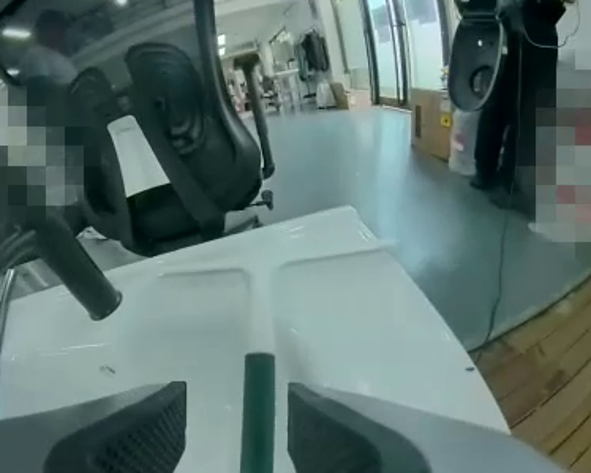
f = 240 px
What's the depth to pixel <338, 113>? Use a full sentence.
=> Pixel <338, 113> appears at a camera distance of 353.4 centimetres.
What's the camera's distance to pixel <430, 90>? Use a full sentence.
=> The camera is separated from pixel <430, 90> by 157.1 centimetres.
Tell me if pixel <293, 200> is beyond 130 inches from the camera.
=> No
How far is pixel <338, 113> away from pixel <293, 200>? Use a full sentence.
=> The estimated distance from pixel <293, 200> to pixel <338, 113> is 272.2 centimetres.
